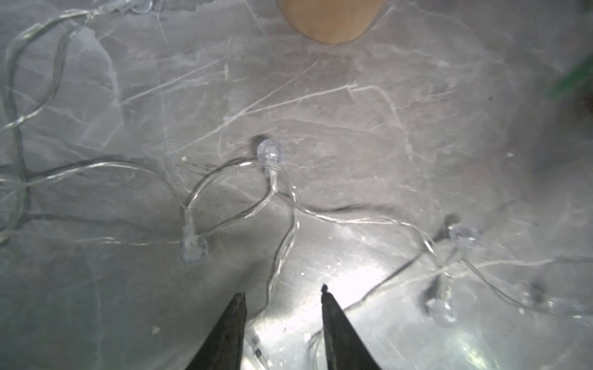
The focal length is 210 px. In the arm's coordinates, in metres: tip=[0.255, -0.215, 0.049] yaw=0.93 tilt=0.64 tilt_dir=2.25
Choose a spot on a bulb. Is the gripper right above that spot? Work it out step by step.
Bulb: at (268, 148)
Spot straight below the gripper: (277, 281)
Gap right in the image ≈ -0.006 m
Gap up in the image ≈ 0.079 m
Image right, in the arm's axes = (cos(yaw), sin(yaw)) = (cos(0.93), sin(0.93)) = (0.598, 0.802)
Image up, in the arm's axes = (-sin(yaw), cos(yaw)) = (-0.802, 0.598)
Move = gap right · image right + gap up · image up = -0.006 · (0.598, 0.802) + 0.079 · (-0.802, 0.598) = (-0.067, 0.042) m
Target = tip + move = (0.255, -0.215) + (-0.067, 0.042) = (0.188, -0.173) m
Distance to move = √((-0.067)² + 0.042²) = 0.079 m
Lined up (within 0.02 m)? 0.079 ≥ 0.02, so no
